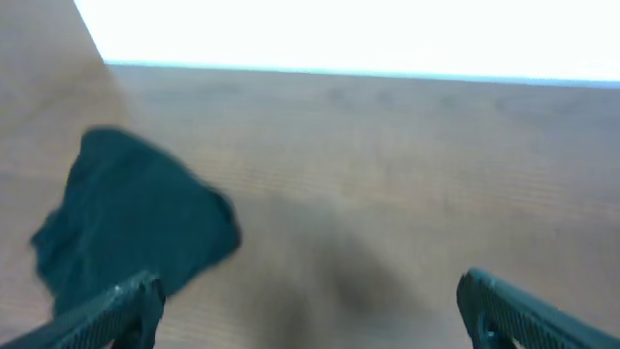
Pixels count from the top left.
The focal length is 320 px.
| the black fabric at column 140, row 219 lateral offset from the jaws | left 17.3 centimeters |
| the black fabric forward distance from tips along the approach axis | 19.4 centimeters |
